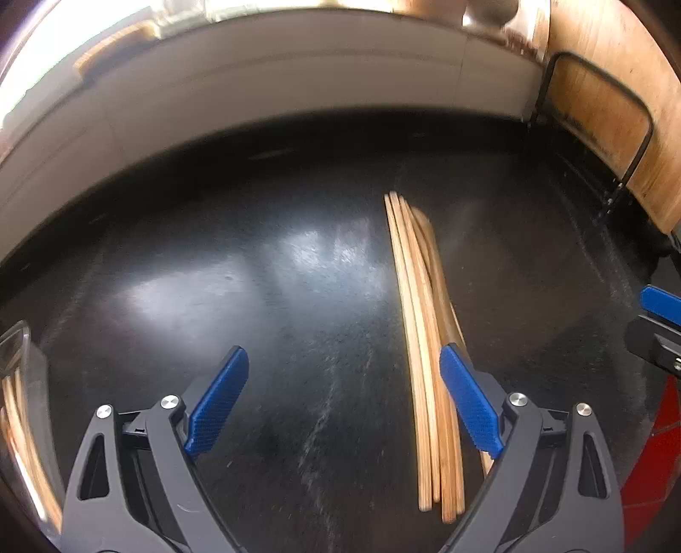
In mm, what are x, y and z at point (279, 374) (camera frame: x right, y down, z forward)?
(-36, 58, 145)

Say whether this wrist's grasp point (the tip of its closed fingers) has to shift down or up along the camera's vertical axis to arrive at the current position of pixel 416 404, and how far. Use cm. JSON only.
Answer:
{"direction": "down", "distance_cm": 3.9}

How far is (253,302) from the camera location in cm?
17.1

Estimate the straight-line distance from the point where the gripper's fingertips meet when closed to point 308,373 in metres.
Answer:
0.033

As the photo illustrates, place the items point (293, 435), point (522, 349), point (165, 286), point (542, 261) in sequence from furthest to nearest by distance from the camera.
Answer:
point (542, 261)
point (165, 286)
point (522, 349)
point (293, 435)

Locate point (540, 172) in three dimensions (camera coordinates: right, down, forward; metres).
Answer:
(0.325, -0.168, 0.309)

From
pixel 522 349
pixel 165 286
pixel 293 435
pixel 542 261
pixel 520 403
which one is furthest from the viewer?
pixel 542 261

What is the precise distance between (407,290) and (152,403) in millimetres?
193

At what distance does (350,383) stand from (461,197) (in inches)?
8.43

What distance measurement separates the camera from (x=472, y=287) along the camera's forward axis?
7.20 inches

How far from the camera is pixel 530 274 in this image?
7.58 inches

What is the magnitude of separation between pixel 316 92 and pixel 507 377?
0.331 m

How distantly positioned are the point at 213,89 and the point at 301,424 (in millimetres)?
309

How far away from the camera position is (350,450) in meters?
0.121

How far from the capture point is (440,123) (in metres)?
0.313

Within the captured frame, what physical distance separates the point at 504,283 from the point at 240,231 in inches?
8.87

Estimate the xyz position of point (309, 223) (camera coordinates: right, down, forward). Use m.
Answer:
(-0.026, -0.044, 0.214)

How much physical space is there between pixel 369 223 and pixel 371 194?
40 millimetres

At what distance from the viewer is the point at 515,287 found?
184mm

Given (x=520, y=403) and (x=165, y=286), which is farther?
(x=165, y=286)

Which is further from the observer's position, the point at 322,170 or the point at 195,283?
the point at 322,170

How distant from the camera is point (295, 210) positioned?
0.222 metres

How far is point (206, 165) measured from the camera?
0.834 feet

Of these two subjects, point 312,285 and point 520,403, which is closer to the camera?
point 520,403

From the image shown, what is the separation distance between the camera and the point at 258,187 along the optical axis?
241mm

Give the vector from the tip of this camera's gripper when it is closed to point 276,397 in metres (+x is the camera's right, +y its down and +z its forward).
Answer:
(-0.037, 0.036, 0.006)

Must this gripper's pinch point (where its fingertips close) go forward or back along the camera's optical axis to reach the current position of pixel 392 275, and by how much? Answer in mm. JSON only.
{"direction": "forward", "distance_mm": 56}
